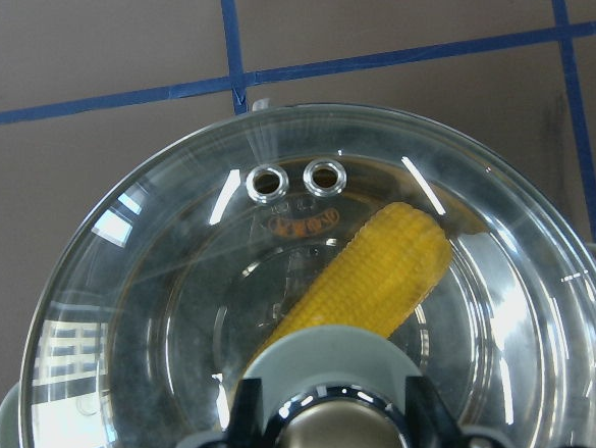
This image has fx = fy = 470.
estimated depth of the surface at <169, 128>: 13.5 inches
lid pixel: <152, 290>
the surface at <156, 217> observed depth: 8.9 inches
